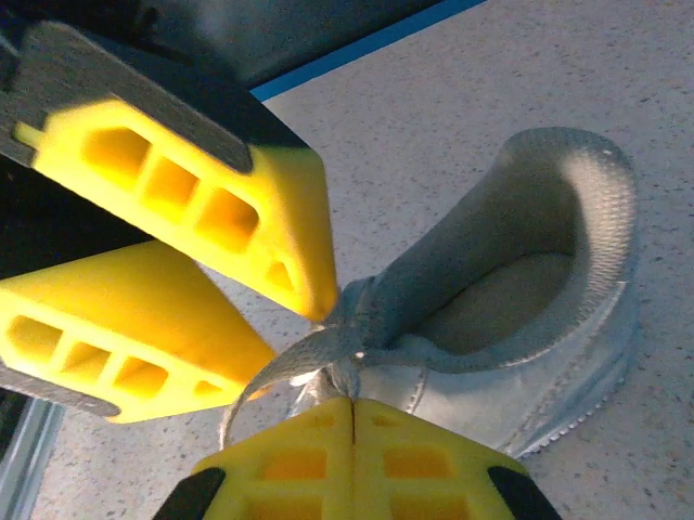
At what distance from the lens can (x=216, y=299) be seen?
4.79 inches

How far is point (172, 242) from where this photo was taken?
84 millimetres

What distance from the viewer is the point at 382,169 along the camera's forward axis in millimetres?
337

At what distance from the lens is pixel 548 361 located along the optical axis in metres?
0.12

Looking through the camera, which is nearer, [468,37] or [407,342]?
[407,342]

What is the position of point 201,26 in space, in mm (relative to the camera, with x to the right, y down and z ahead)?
(-166, -269, 474)

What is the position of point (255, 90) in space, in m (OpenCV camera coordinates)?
(-0.117, -0.218, 0.529)

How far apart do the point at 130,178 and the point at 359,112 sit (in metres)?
0.34

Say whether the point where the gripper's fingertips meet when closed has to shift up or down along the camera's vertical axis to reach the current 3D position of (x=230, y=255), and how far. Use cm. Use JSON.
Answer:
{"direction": "up", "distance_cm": 3.6}

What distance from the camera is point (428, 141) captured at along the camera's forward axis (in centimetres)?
33.6

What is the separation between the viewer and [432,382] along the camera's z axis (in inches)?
4.57

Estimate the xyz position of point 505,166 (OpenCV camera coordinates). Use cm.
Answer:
(5.4, -3.4, 14.6)

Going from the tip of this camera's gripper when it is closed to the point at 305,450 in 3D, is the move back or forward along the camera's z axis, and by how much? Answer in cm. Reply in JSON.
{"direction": "back", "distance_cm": 2.2}

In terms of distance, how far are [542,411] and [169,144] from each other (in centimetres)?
12.8

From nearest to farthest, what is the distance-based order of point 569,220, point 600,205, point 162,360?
point 162,360
point 600,205
point 569,220

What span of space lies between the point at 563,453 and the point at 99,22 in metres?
0.22

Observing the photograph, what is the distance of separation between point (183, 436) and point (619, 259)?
25.5 centimetres

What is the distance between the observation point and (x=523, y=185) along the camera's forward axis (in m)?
0.14

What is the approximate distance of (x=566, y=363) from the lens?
0.13 metres

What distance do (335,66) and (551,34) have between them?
22.7 cm

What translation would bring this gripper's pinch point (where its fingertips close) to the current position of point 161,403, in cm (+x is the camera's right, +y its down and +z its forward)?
(-4.6, -0.2, 0.6)

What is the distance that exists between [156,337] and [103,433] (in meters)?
0.25

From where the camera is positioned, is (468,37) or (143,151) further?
(468,37)

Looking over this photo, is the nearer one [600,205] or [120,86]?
[120,86]

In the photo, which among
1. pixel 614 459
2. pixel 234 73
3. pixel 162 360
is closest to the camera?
pixel 162 360

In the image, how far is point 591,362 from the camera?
138 millimetres

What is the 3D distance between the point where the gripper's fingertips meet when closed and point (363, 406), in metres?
0.01
